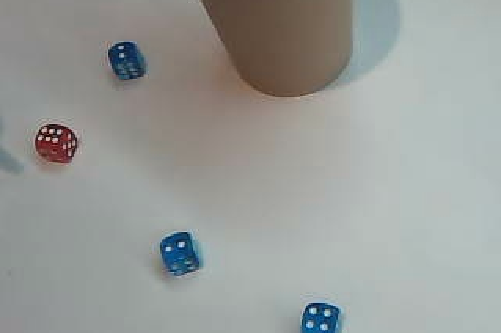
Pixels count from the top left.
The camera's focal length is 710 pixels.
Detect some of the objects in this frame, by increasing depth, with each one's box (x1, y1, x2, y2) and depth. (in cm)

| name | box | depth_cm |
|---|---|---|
| blue die | [160, 232, 203, 276] | 25.5 |
| red die | [35, 124, 79, 163] | 28.7 |
| blue die | [108, 41, 146, 80] | 30.5 |

